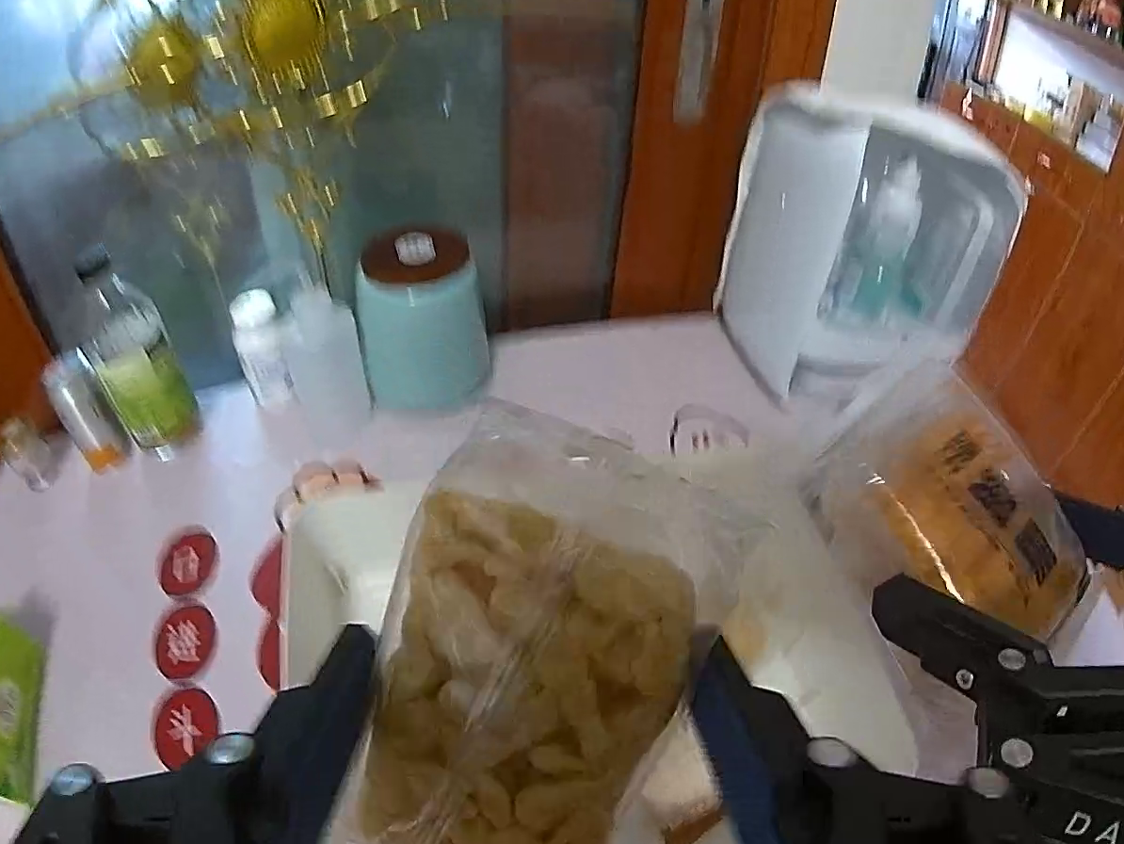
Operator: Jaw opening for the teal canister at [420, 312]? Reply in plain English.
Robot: The width across the teal canister at [420, 312] works out to 9.9 centimetres.
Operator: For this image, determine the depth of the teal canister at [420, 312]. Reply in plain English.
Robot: The teal canister at [420, 312] is at a depth of 41.5 centimetres.
